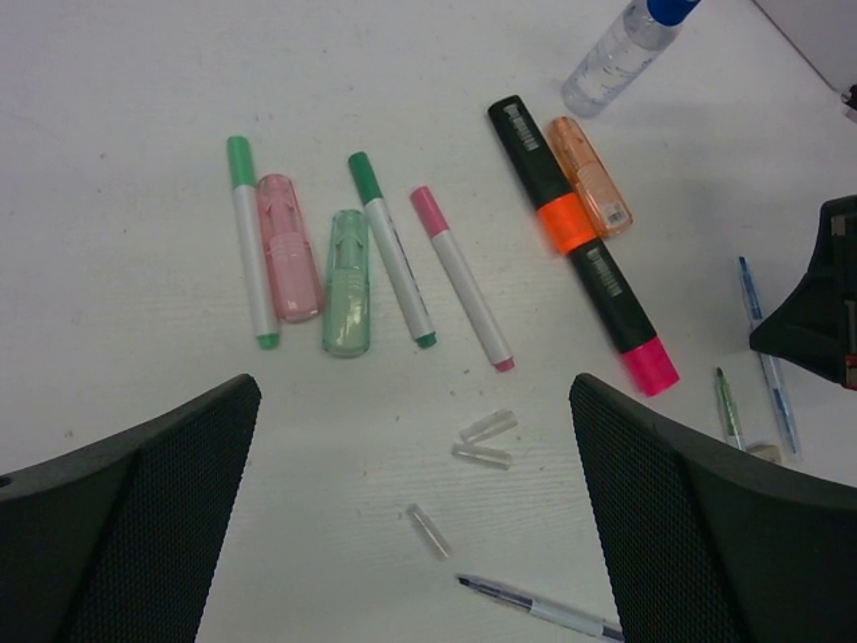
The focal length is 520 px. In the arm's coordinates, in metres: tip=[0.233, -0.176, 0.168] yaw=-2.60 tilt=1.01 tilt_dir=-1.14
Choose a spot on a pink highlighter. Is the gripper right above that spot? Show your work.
Pink highlighter: pixel (296, 287)
Going straight down, the gripper lands at: (371, 410)
Gap right in the picture ≈ -0.045 m
Gap up in the picture ≈ 0.068 m
Picture right, in the arm's axes = (cos(yaw), sin(yaw)) = (cos(-2.60), sin(-2.60)) = (-0.857, -0.516)
Picture up, in the arm's axes = (-sin(yaw), cos(yaw)) = (0.516, -0.857)
Move = gap right × picture right + gap up × picture up = -0.045 × (-0.857, -0.516) + 0.068 × (0.516, -0.857) = (0.074, -0.035) m
Goal = tip + move = (0.233, -0.176) + (0.074, -0.035) = (0.307, -0.211) m
Distance to move = √(0.074² + (-0.035)²) = 0.082 m
Lined up (within 0.02 m)? 0.082 ≥ 0.02, so no
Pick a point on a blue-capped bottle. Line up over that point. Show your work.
Blue-capped bottle: pixel (647, 26)
Going straight down, the gripper lands at: (371, 410)
Gap right in the picture ≈ 0.131 m
Gap up in the picture ≈ 0.197 m
Picture right, in the arm's axes = (cos(yaw), sin(yaw)) = (cos(-2.60), sin(-2.60)) = (-0.857, -0.516)
Picture up, in the arm's axes = (-sin(yaw), cos(yaw)) = (0.516, -0.857)
Move = gap right × picture right + gap up × picture up = 0.131 × (-0.857, -0.516) + 0.197 × (0.516, -0.857) = (-0.011, -0.236) m
Goal = tip + move = (0.233, -0.176) + (-0.011, -0.236) = (0.222, -0.412) m
Distance to move = √((-0.011)² + (-0.236)²) = 0.236 m
Lined up to begin with (within 0.02 m)? 0.236 ≥ 0.02, so no
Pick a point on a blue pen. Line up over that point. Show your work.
Blue pen: pixel (784, 414)
Going straight down, the gripper lands at: (371, 410)
Gap right in the picture ≈ 0.282 m
Gap up in the picture ≈ -0.003 m
Picture right, in the arm's axes = (cos(yaw), sin(yaw)) = (cos(-2.60), sin(-2.60)) = (-0.857, -0.516)
Picture up, in the arm's axes = (-sin(yaw), cos(yaw)) = (0.516, -0.857)
Move = gap right × picture right + gap up × picture up = 0.282 × (-0.857, -0.516) + (-0.003) × (0.516, -0.857) = (-0.243, -0.143) m
Goal = tip + move = (0.233, -0.176) + (-0.243, -0.143) = (-0.010, -0.319) m
Distance to move = √((-0.243)² + (-0.143)²) = 0.282 m
Lined up to begin with (within 0.02 m)? 0.282 ≥ 0.02, so no
